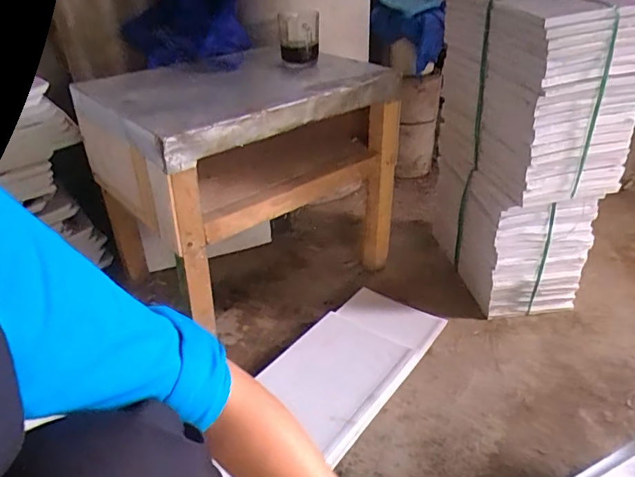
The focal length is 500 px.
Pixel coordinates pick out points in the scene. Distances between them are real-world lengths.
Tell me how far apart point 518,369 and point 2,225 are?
0.725 meters

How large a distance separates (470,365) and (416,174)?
657 mm

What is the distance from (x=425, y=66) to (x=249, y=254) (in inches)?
23.81

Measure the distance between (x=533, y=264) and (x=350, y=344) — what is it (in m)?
0.316

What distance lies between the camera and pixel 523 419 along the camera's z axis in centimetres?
68.4

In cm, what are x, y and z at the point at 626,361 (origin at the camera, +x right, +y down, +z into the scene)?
(47.1, 18.8, 75.9)

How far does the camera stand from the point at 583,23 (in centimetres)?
60.1

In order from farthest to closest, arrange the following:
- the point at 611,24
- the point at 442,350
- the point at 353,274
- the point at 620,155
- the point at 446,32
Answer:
the point at 353,274 > the point at 446,32 > the point at 442,350 > the point at 620,155 > the point at 611,24

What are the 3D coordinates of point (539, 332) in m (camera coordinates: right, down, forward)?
(0.369, 0.157, 0.829)

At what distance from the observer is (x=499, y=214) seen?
29.65 inches

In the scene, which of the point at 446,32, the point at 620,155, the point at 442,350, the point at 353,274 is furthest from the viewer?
the point at 353,274

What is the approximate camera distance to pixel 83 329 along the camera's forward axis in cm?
25.2

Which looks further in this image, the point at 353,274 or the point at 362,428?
the point at 353,274

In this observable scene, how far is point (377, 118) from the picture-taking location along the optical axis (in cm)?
81.8

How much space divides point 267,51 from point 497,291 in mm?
574

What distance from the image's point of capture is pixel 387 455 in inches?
25.21

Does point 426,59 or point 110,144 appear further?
point 426,59

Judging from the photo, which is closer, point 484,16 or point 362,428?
point 362,428

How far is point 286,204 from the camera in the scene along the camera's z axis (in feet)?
2.408

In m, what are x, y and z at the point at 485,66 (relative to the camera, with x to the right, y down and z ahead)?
(0.246, -0.251, 0.728)

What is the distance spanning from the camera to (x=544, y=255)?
0.780 m

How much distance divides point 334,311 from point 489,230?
284 mm

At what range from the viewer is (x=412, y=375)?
2.462 feet
